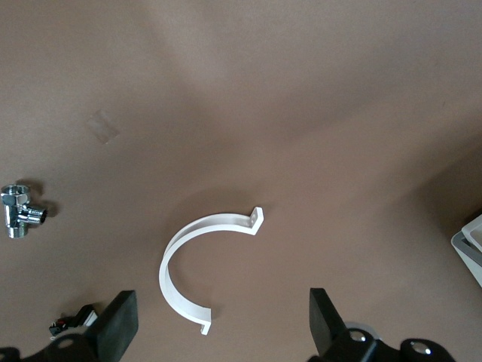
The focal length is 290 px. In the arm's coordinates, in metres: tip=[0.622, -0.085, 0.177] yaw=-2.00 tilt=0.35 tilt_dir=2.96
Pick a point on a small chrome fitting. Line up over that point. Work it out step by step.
Small chrome fitting: at (19, 210)
Going straight down, the gripper lands at: (219, 173)
Offset right in the image ~ -0.214 m
Offset up in the image ~ -0.023 m
Image right, in the arm's axes = (cos(yaw), sin(yaw)) = (cos(-2.00), sin(-2.00)) = (-0.416, -0.909)
Image up, in the arm's axes = (-sin(yaw), cos(yaw)) = (0.909, -0.416)
Move = offset right * image right + offset up * image up = -0.214 * (-0.416, -0.909) + (-0.023) * (0.909, -0.416) = (0.068, 0.204) m
New position = tip + move = (0.622, -0.085) + (0.068, 0.204) = (0.690, 0.119) m
Distance to move = sqrt(0.068**2 + 0.204**2) = 0.215 m
Lined up before the move (within 0.02 m)? 0.215 >= 0.02, so no
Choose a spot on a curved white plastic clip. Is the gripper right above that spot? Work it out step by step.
Curved white plastic clip: at (166, 277)
Going straight down, the gripper lands at: (219, 173)
Offset right in the image ~ -0.074 m
Offset up in the image ~ -0.134 m
Image right, in the arm's axes = (cos(yaw), sin(yaw)) = (cos(-2.00), sin(-2.00)) = (-0.416, -0.909)
Image up, in the arm's axes = (-sin(yaw), cos(yaw)) = (0.909, -0.416)
Move = offset right * image right + offset up * image up = -0.074 * (-0.416, -0.909) + (-0.134) * (0.909, -0.416) = (-0.091, 0.123) m
New position = tip + move = (0.622, -0.085) + (-0.091, 0.123) = (0.531, 0.038) m
Distance to move = sqrt((-0.091)**2 + 0.123**2) = 0.153 m
Lined up (within 0.02 m)? 0.153 >= 0.02, so no
